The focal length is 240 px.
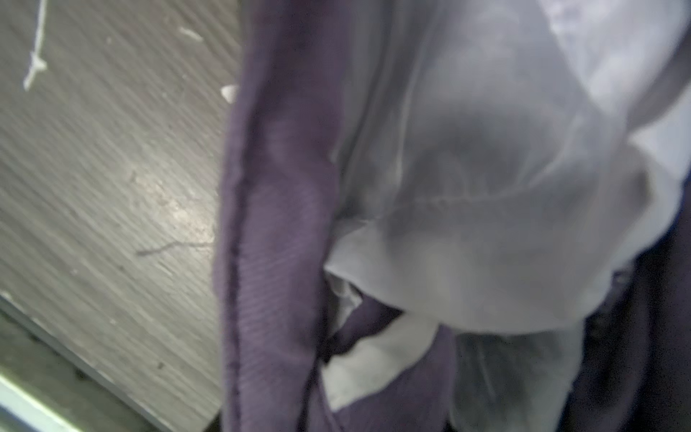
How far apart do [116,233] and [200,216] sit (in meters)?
0.033

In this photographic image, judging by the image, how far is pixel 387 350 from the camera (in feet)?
0.213

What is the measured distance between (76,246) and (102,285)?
0.017 meters

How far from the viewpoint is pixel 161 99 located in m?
0.093

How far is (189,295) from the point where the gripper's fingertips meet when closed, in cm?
6.4

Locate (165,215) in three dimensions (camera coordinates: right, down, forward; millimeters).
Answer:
(-68, -1, 97)

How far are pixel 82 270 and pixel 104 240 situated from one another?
1.5cm

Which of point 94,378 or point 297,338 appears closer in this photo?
point 297,338

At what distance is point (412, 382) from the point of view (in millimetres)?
61

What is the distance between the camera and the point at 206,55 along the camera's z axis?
92mm

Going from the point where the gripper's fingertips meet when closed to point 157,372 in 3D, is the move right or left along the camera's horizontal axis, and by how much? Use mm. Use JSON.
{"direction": "left", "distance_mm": 76}

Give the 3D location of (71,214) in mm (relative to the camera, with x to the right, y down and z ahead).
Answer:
(-102, -1, 94)

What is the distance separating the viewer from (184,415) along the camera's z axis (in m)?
0.105

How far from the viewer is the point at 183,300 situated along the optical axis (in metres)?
0.101

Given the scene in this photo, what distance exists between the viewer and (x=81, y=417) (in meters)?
0.103

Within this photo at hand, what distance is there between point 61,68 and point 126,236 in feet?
0.200

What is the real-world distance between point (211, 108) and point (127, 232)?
5.7 centimetres

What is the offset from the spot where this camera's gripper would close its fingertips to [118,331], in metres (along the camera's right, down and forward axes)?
(-0.090, -0.006, 0.006)

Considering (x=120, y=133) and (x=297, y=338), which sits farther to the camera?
(x=120, y=133)

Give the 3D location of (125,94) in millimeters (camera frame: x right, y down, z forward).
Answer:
(-79, -43, 91)

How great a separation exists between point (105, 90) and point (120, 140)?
0.057ft

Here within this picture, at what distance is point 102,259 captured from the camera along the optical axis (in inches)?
3.82

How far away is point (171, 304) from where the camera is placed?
10.1 cm

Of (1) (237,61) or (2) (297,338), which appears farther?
(1) (237,61)
